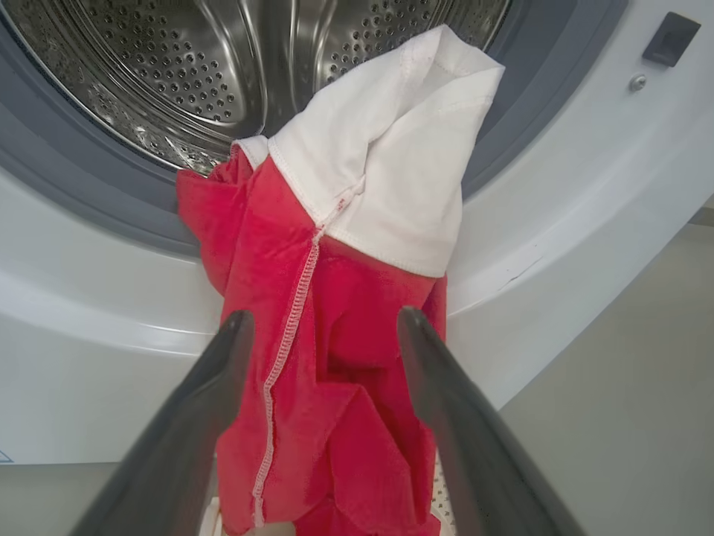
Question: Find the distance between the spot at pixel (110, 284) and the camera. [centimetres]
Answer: around 24.6cm

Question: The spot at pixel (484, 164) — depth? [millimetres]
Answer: around 241mm

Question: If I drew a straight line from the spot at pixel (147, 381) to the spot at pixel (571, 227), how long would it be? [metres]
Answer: around 0.368m

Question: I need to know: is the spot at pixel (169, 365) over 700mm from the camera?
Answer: no

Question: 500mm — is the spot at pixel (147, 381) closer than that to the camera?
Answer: yes

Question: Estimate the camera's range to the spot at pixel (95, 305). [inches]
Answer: around 9.9in

